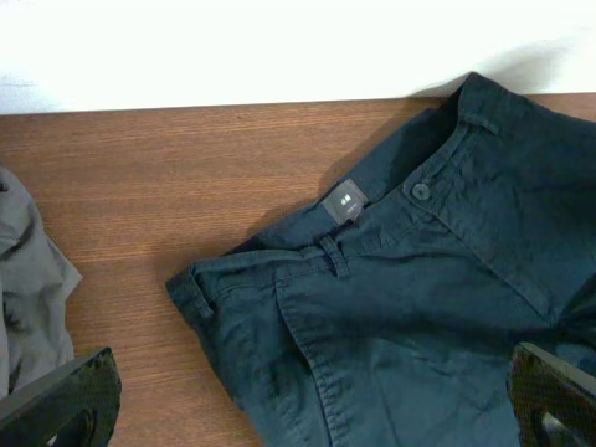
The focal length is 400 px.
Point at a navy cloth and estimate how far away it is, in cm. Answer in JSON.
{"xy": [529, 236], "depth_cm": 40.1}
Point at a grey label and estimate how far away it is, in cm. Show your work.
Position in the image: (344, 203)
Opposite edges: (330, 215), (360, 190)
Apparent span = √((360 - 330)² + (215 - 190)²) = 39 px
Actual span ≈ 4.0 cm
Depth = focal length · actual span / apparent span = 400 · 4.0 / 39 = 41.0 cm
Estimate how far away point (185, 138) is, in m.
0.39
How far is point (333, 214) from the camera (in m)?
0.39
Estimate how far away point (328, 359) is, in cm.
32.6
